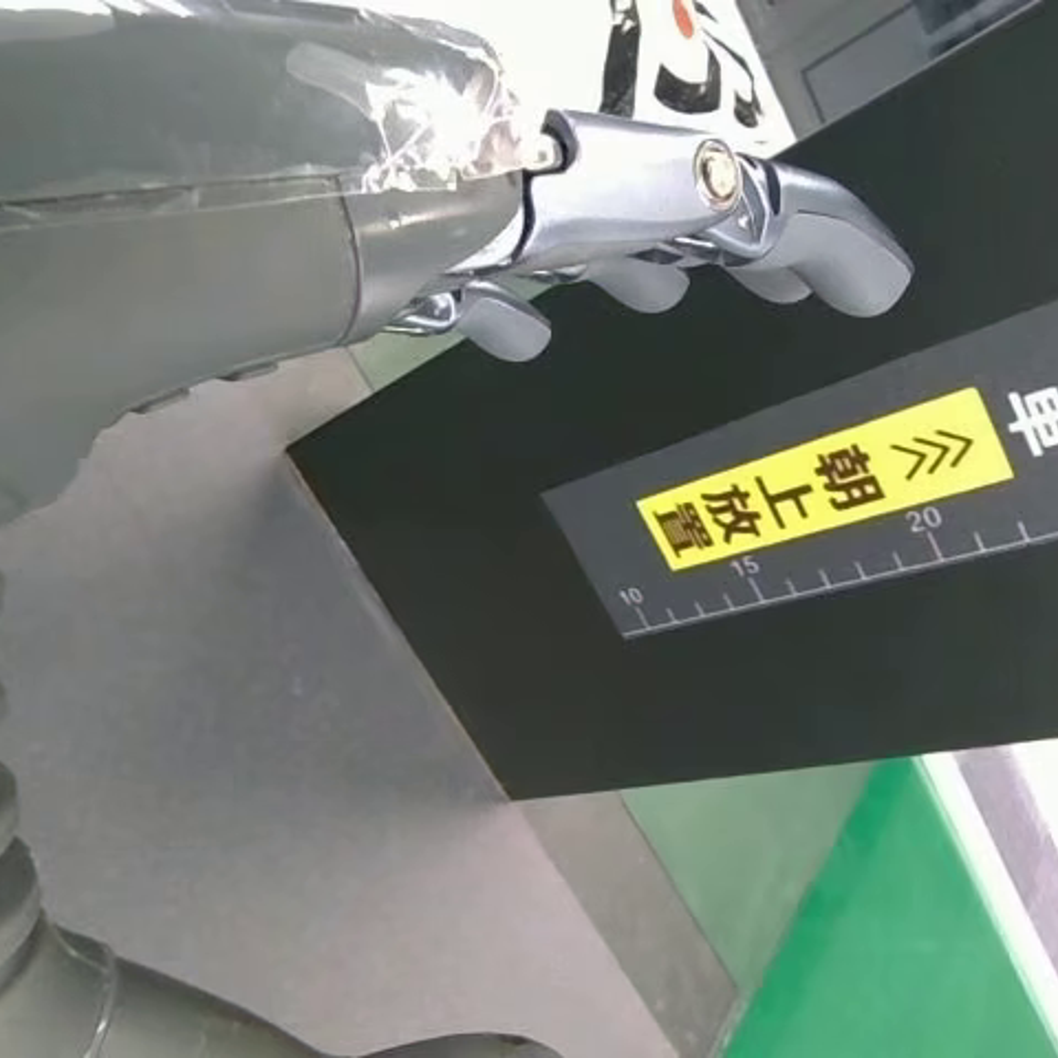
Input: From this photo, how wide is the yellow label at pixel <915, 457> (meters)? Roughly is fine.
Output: Approx. 0.02 meters.
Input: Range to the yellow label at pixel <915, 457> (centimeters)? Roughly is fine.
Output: Approx. 18 centimeters.
